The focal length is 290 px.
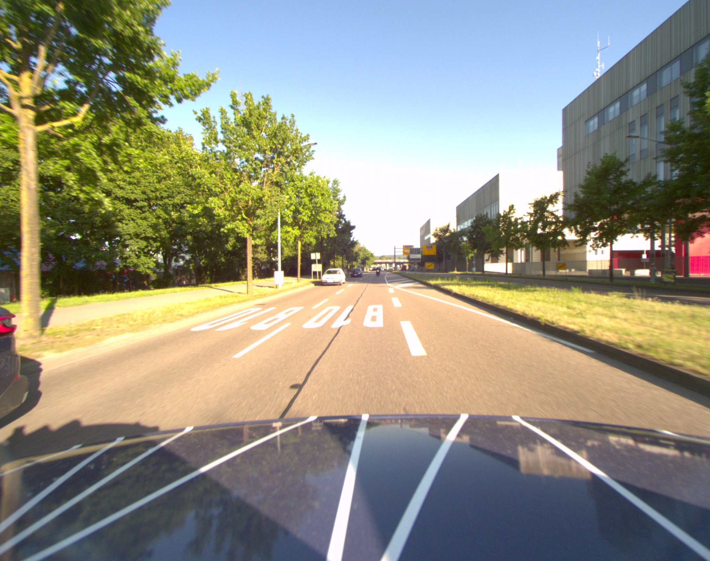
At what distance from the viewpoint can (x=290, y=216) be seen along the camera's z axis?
22.6 metres

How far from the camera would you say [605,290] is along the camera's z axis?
18.3 m

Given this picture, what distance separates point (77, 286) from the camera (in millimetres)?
20357

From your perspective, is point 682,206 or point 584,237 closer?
point 682,206

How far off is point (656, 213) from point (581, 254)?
5361 centimetres

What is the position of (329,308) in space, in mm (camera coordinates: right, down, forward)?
(-1013, 1094, 11795)

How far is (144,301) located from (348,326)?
1102cm

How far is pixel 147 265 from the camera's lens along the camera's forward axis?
1999 centimetres

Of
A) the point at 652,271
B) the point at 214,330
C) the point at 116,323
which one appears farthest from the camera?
the point at 652,271

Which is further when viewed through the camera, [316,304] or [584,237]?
[584,237]

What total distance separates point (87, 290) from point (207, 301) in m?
13.5

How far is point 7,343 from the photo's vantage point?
271 centimetres

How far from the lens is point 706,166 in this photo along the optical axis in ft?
45.3

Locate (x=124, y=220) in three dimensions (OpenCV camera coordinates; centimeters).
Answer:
(-1357, -353, 1765)

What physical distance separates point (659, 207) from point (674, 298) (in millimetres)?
7441

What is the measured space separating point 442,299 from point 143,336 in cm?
1097

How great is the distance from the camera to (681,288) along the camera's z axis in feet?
65.0

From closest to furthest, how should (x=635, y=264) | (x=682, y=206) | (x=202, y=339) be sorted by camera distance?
(x=202, y=339) < (x=682, y=206) < (x=635, y=264)

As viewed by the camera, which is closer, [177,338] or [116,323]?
[177,338]

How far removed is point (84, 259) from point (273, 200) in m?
13.3

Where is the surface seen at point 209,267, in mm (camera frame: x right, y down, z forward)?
(-14991, -1420, 30895)

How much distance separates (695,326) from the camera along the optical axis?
624 centimetres

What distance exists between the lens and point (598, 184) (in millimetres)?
23569
